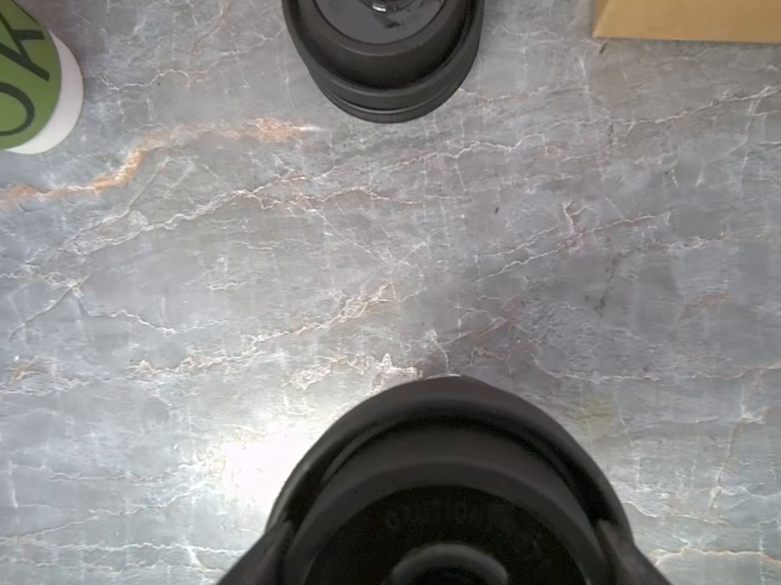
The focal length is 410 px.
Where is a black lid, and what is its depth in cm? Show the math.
Position in the image: (384, 21)
Edges: (294, 42), (478, 42)
Size in pixels = 478 - 294 = 184 px
Real size ~ 8.0 cm
Depth = focal length * real size / size in pixels = 410 * 8.0 / 184 = 17.8 cm
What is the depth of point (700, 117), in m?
0.196
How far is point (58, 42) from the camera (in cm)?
20.1
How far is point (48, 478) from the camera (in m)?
0.216
